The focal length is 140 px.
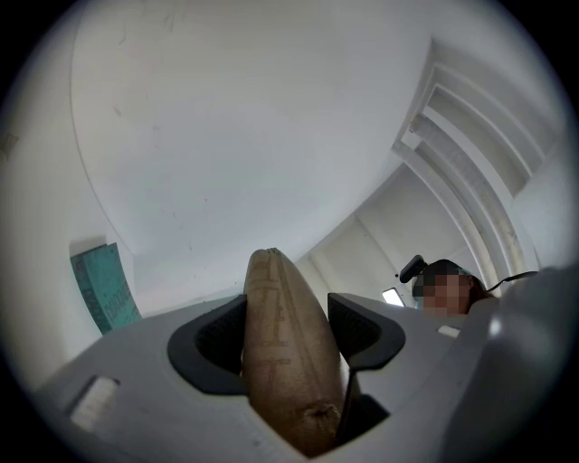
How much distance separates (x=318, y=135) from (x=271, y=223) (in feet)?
1.687

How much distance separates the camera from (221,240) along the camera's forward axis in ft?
2.134

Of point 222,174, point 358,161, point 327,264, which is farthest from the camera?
point 327,264

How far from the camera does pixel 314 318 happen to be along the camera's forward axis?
0.072m

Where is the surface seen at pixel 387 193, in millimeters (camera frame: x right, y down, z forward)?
(1586, -547, 1882)

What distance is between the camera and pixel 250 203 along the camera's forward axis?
54.1 cm

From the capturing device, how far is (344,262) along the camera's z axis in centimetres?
263.5

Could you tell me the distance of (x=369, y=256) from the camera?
2242 millimetres

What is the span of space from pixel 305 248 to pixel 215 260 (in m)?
1.223

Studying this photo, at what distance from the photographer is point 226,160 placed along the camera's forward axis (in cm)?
33.6

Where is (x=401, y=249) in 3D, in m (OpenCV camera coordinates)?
(1.809, 0.342, 1.825)

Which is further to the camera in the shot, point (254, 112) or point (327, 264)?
point (327, 264)

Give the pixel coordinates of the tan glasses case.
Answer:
(286, 361)

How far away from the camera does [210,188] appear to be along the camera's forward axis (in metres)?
0.380

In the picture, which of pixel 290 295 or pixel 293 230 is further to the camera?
pixel 293 230

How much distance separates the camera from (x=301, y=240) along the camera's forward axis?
139.4 centimetres

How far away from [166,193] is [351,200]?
1.248 m

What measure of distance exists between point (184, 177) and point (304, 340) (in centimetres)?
42.4
